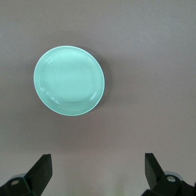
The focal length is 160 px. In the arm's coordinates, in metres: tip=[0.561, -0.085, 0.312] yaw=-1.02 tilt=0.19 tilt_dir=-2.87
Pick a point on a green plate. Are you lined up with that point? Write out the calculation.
Green plate: at (69, 80)
Going straight down, the gripper lands at: (109, 87)
Gap right in the image ≈ -0.114 m
Gap up in the image ≈ 0.023 m
Image right, in the arm's axes = (cos(yaw), sin(yaw)) = (cos(-1.02), sin(-1.02)) = (0.523, -0.852)
Image up, in the arm's axes = (-sin(yaw), cos(yaw)) = (0.852, 0.523)
Move = gap right · image right + gap up · image up = -0.114 · (0.523, -0.852) + 0.023 · (0.852, 0.523) = (-0.040, 0.109) m
Goal = tip + move = (0.561, -0.085) + (-0.040, 0.109) = (0.521, 0.024) m
Distance to move = √((-0.040)² + 0.109²) = 0.116 m
Lined up (within 0.02 m)? 0.116 ≥ 0.02, so no
